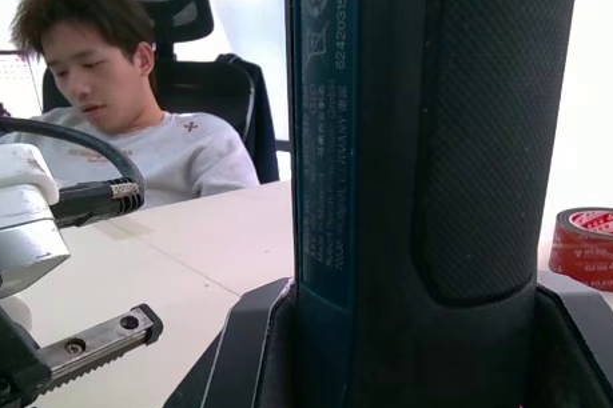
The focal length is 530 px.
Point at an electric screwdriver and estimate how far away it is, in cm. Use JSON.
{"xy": [426, 70], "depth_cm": 5.8}
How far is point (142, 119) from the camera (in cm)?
99.8
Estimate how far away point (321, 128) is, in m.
0.07
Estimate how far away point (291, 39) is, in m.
0.07
